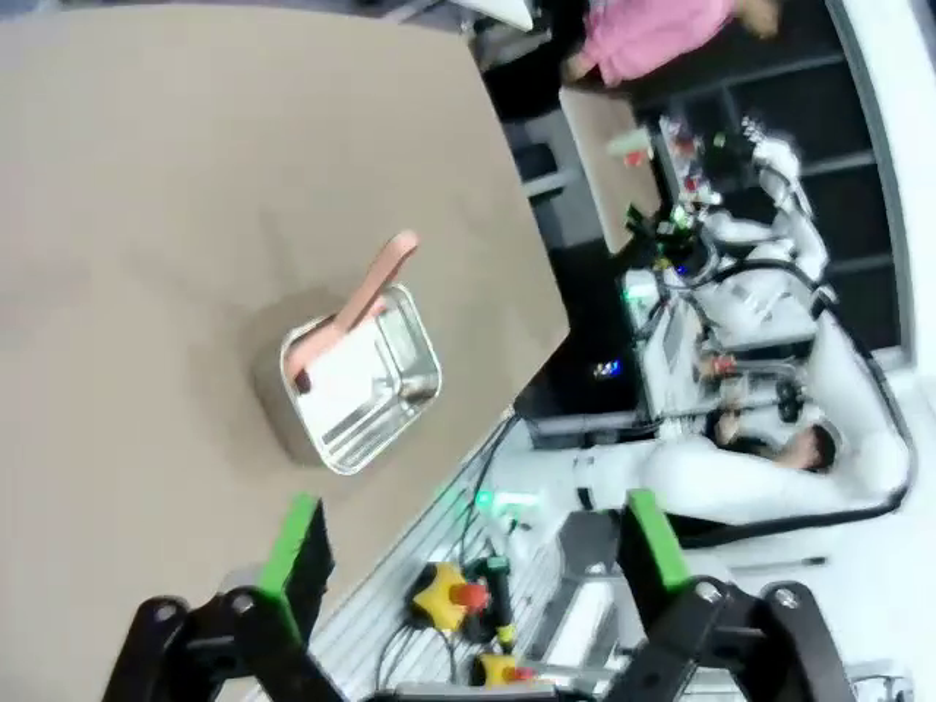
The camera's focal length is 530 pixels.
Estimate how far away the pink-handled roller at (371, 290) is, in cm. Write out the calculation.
True span ≈ 14.6 cm
Edge pixels: (290, 378), (418, 240)
Span in pixels = √((418 - 290)² + (378 - 240)²) = 188 px
Depth = focal length · true span / span in pixels = 530 · 14.6 / 188 = 41.2 cm
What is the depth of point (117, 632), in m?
0.277
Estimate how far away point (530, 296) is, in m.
0.878
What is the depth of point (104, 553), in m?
0.286
